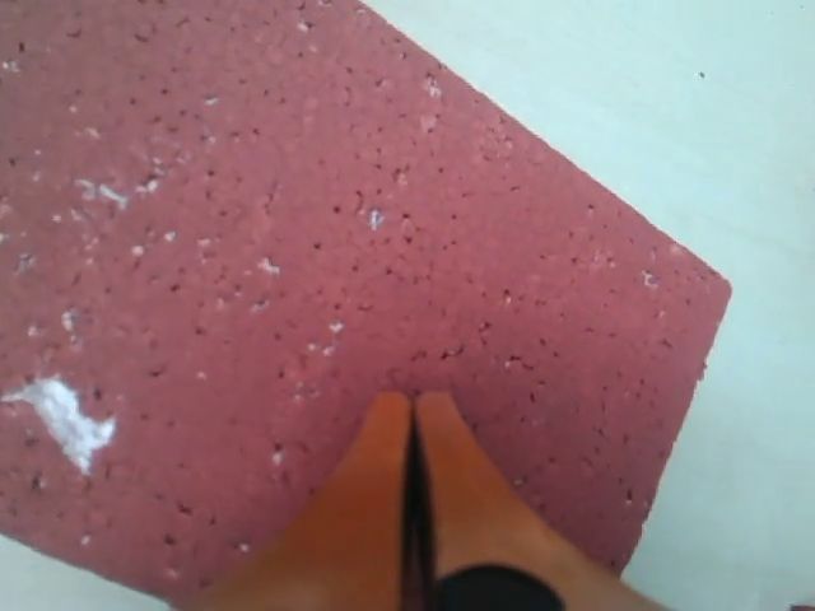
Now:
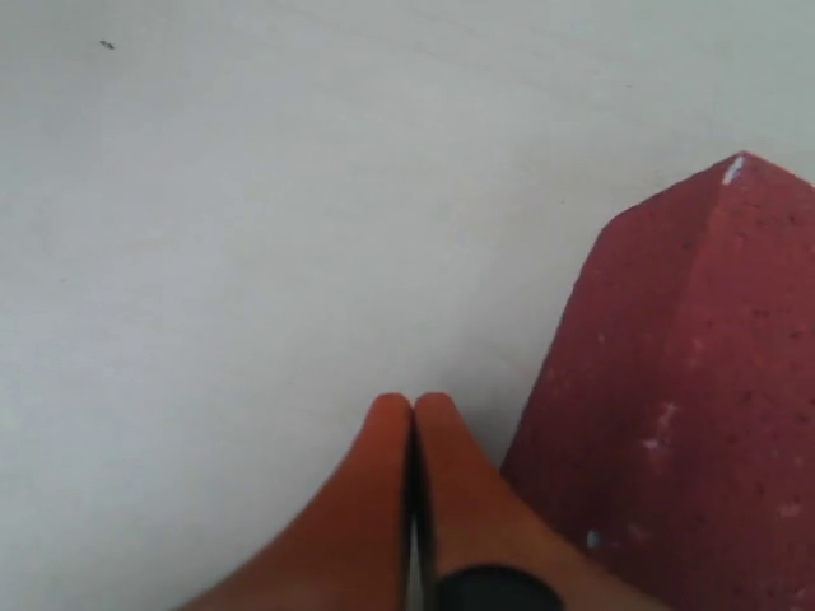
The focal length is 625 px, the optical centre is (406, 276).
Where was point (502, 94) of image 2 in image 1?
out of view
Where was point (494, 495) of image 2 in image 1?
on the gripper
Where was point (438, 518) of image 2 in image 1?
on the gripper
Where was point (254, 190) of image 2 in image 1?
out of view
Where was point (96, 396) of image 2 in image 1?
out of view
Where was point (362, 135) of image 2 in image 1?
out of view
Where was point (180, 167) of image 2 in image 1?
out of view
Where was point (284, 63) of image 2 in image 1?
out of view
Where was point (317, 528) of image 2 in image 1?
on the gripper
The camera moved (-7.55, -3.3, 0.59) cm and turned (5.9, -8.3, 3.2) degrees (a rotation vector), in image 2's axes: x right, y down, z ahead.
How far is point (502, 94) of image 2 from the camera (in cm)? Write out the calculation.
Same point in image 1: out of view, so can't triangulate
Depth by eye: about 17.6 cm
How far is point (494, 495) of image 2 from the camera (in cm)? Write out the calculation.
Same point in image 1: it moves with the camera, so can't triangulate
Depth by eye: about 8.1 cm
